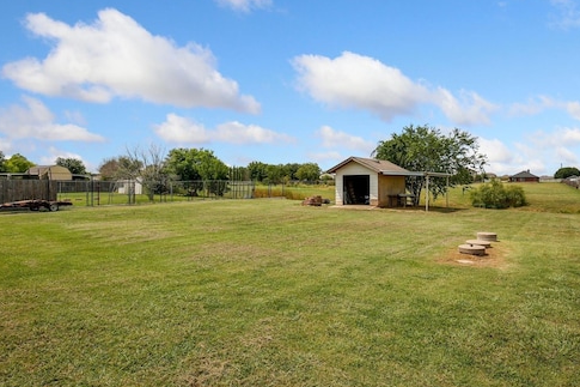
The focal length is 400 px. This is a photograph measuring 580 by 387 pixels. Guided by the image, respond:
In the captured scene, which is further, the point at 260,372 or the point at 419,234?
the point at 419,234

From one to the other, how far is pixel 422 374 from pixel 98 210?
2115cm

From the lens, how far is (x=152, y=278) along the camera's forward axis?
6.80 metres

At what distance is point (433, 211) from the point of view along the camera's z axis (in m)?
21.9

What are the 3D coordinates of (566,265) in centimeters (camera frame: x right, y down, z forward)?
(550, 143, 762)

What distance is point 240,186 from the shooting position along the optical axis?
3767 cm

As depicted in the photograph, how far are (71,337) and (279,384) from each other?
2.43 meters

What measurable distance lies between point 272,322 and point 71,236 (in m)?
9.07

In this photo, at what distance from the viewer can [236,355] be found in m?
3.94

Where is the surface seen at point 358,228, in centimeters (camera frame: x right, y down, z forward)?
(235, 119, 1358)

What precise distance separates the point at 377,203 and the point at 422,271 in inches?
646

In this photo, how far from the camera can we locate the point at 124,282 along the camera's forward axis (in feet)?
21.6

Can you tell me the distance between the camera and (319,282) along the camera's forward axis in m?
6.44

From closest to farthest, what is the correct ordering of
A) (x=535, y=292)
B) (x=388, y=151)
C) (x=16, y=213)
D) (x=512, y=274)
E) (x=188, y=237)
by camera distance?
(x=535, y=292)
(x=512, y=274)
(x=188, y=237)
(x=16, y=213)
(x=388, y=151)

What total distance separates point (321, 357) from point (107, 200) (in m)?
33.9

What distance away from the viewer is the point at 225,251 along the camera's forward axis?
9204 mm

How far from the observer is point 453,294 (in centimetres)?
574

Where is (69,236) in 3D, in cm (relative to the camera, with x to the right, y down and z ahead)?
(-609, 119, 1164)

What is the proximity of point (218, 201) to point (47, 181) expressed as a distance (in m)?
10.7

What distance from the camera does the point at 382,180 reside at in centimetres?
2354

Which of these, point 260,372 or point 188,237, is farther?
point 188,237

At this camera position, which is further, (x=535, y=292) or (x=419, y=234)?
(x=419, y=234)

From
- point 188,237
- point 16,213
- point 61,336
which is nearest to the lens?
point 61,336
